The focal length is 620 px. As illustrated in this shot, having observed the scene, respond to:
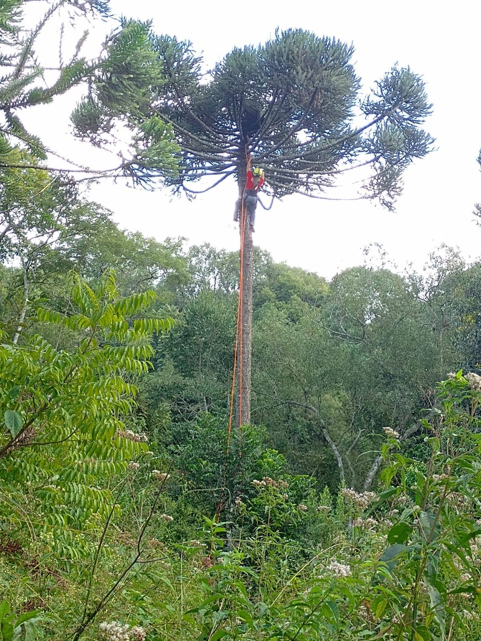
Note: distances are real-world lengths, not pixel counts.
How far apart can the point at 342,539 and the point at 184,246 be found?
2496 centimetres

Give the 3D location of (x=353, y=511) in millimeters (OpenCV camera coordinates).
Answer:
(793, 1332, 4327)

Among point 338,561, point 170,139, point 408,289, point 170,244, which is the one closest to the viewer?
point 338,561

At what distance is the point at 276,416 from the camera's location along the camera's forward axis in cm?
1594

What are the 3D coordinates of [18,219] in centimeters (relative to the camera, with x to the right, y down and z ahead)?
(-511, -232, 1427)

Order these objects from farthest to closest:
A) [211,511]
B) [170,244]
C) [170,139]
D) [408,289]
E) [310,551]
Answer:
[170,244], [408,289], [170,139], [211,511], [310,551]

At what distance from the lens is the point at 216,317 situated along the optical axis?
1573 centimetres

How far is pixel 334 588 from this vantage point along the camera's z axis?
1.64 m

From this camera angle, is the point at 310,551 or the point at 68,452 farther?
the point at 310,551

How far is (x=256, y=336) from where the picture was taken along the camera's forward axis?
17344mm

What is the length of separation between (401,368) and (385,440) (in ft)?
6.35

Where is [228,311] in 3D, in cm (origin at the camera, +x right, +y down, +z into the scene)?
(-32, -23, 1625)

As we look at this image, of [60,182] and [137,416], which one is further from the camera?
[137,416]

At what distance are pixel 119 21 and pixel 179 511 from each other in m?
7.05

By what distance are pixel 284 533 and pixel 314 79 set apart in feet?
29.5

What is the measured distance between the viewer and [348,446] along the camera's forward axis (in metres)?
15.0

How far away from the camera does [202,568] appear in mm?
3215

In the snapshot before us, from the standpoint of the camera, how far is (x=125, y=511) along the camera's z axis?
18.2ft

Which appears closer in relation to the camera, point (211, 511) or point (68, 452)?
point (68, 452)

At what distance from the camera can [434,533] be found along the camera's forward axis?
159 cm

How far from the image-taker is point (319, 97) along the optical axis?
1314 centimetres

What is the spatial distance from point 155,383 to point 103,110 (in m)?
7.06

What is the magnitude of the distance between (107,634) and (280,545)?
1.59m
